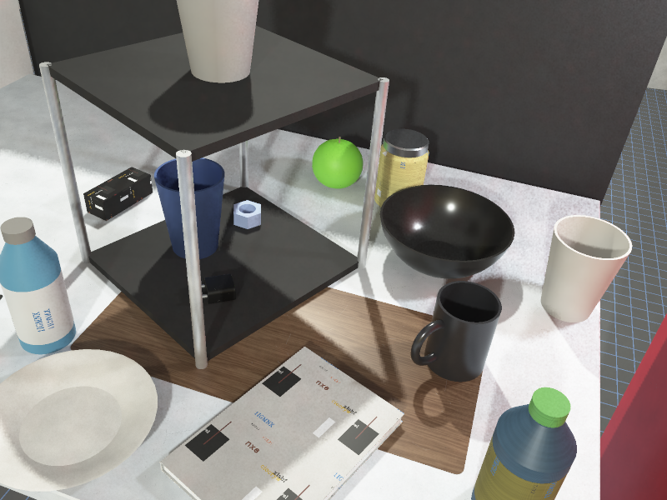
Is the box located at 117,193 at less than 10 inches from the camera? No.
Is it the case that the bowl located at 445,230 lies farther from the camera than the bottle located at 34,289? Yes.
please estimate depth for the surface at 517,128
(Unit: inches) 41.9 inches.
What's the depth to the mug located at 455,337, in inches? 26.6 inches.
Range to the surface at 97,226, in inches? 35.4 inches.
what is distance between the bottle located at 34,289 and the bowl located at 445,230
(Unit: inches) 21.7 inches.
